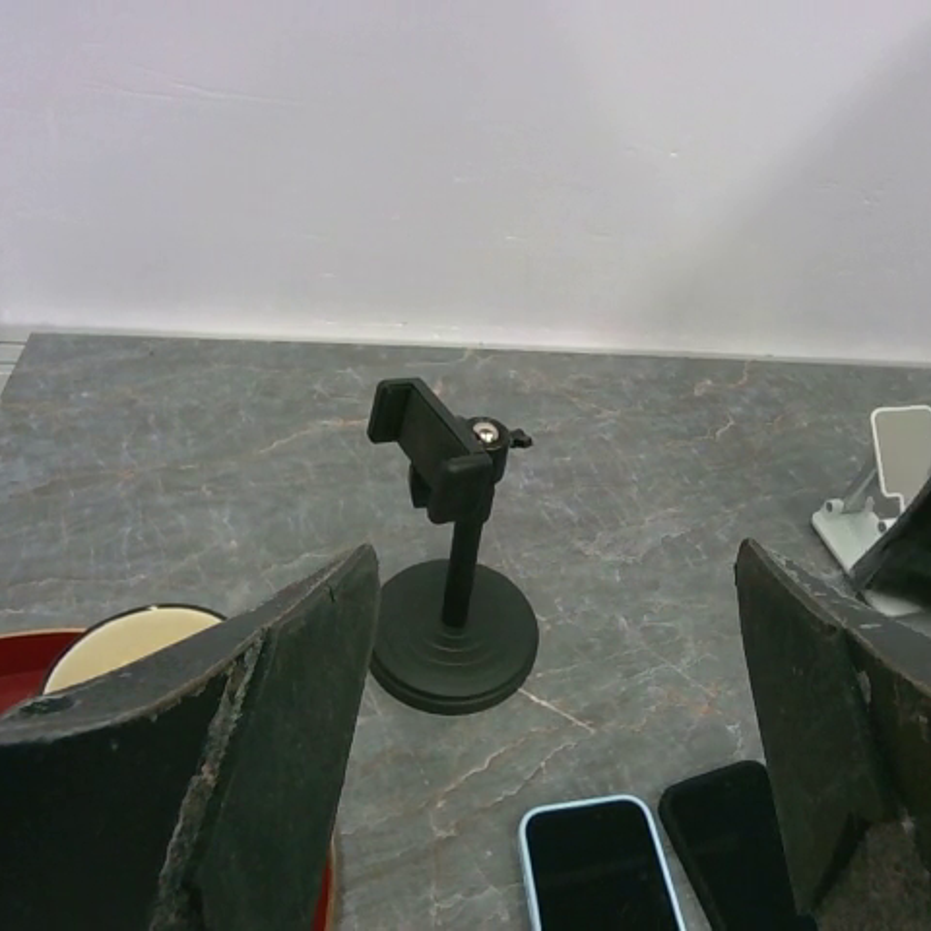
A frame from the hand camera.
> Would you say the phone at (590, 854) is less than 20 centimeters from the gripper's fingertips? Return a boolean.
False
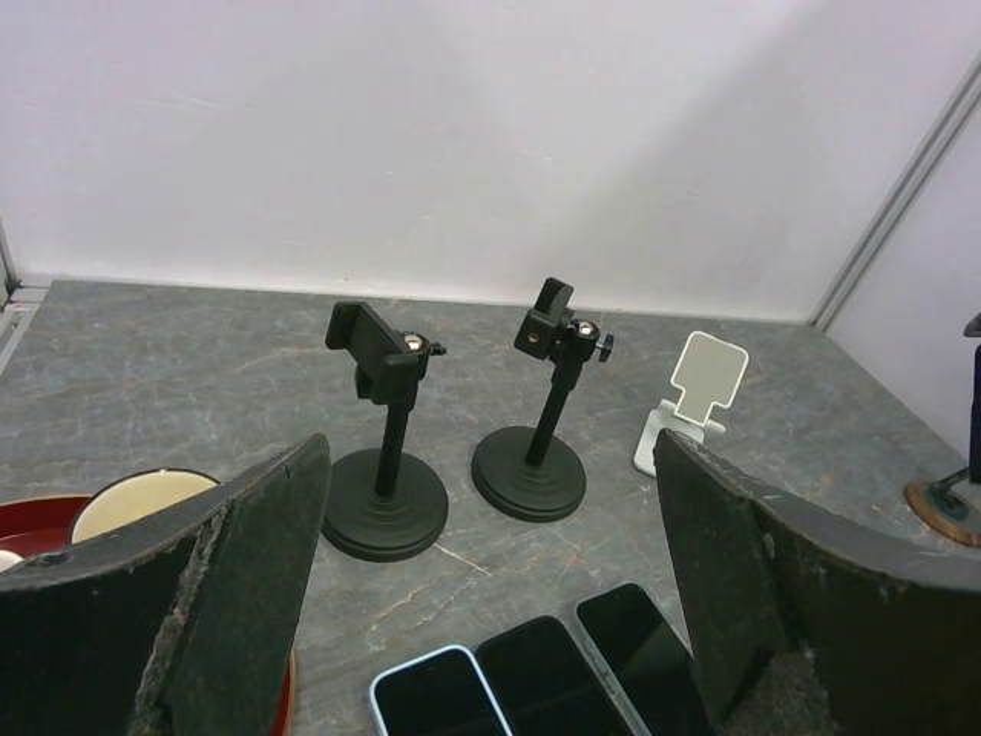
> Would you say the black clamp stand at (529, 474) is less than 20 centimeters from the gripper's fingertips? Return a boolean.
False
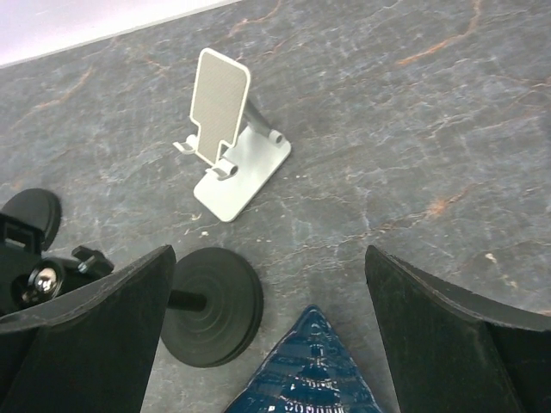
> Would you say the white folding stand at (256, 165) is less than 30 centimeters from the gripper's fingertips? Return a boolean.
True
